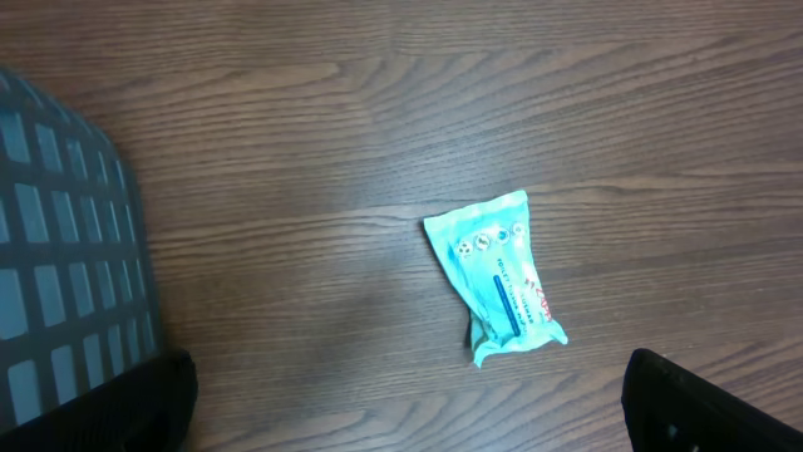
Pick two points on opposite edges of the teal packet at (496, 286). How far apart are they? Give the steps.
True size ≈ 12.0 cm
Edges: (473, 204), (515, 351)
Apparent size = √((515 - 473)² + (351 - 204)²) = 153 px
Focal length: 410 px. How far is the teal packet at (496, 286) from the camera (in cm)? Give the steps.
Distance from the camera = focal length × true size / apparent size = 410 × 12.0 / 153 = 32.2 cm
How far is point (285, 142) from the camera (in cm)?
32.8
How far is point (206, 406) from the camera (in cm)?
31.6
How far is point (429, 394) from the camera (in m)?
0.337
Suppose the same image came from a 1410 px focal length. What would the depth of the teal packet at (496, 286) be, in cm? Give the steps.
Distance from the camera = focal length × true size / apparent size = 1410 × 12.0 / 153 = 110.6 cm
